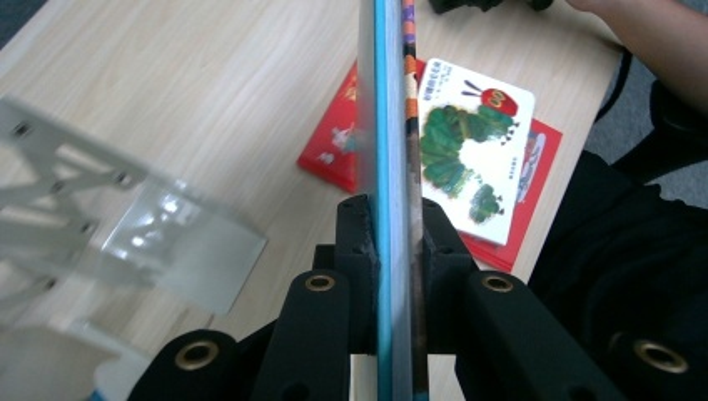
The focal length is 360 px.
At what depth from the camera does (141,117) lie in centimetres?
37.6

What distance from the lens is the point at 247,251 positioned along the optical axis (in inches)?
14.02

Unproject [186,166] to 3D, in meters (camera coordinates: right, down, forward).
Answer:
(-0.172, -0.035, 0.370)

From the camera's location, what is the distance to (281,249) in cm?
36.1

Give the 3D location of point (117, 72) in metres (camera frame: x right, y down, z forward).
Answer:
(-0.252, -0.137, 0.384)

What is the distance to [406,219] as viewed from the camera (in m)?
0.09

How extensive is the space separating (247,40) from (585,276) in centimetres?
49.2

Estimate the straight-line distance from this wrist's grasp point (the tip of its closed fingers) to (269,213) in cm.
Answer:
27.1

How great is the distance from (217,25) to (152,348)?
0.34 meters

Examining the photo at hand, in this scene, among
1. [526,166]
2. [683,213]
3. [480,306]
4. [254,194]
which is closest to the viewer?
[480,306]

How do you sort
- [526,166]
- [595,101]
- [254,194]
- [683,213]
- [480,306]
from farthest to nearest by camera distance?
[683,213] > [595,101] > [526,166] > [254,194] > [480,306]

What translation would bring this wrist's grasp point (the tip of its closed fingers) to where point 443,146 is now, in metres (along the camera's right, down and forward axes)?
(0.083, -0.064, 0.261)

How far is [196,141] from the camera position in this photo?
14.82 inches

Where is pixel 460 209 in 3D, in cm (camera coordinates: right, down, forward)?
(10.6, 0.9, 36.2)

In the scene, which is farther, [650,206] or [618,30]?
[650,206]

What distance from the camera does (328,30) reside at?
42.0 centimetres

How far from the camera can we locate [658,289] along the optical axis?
0.38 metres

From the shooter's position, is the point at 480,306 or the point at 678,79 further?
the point at 678,79

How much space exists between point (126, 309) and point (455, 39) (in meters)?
0.46

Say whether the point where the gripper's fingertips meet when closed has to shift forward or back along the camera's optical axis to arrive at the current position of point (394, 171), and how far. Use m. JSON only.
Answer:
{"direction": "back", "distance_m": 0.026}

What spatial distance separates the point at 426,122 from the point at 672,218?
359 mm

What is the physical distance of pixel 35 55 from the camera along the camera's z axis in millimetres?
379

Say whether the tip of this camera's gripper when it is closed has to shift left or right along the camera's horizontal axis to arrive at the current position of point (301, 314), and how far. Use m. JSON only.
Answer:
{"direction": "left", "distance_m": 0.019}

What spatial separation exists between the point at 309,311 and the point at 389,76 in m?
0.06

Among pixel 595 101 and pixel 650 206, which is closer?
pixel 595 101

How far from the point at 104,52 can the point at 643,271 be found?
0.64m

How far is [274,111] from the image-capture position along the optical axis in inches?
15.43
